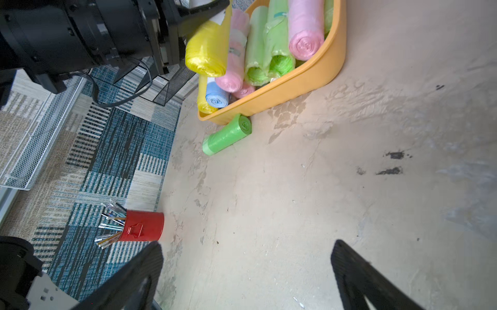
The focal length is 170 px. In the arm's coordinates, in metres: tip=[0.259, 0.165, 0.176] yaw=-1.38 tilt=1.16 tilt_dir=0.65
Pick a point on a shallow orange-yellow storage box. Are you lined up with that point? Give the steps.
Shallow orange-yellow storage box: at (296, 80)
Where the gripper would land if lowered straight down: (353, 255)
Offset right in the picture ≈ -0.001 m
Offset up in the picture ≈ 0.213 m
Picture right, in the arm's axes = (cos(yaw), sin(yaw)) = (cos(-1.38), sin(-1.38)) = (0.190, -0.982)
Picture up, in the arm's axes = (-sin(yaw), cos(yaw)) = (0.982, 0.190)
Move = offset right · picture right + offset up · picture up = -0.001 · (0.190, -0.982) + 0.213 · (0.982, 0.190) = (0.209, 0.041) m
Goal = tip + move = (0.259, 0.165) + (0.209, 0.041) = (0.468, 0.206) m
Distance to move = √(0.209² + 0.041²) = 0.213 m
Lined up (within 0.02 m)? 0.213 ≥ 0.02, so no
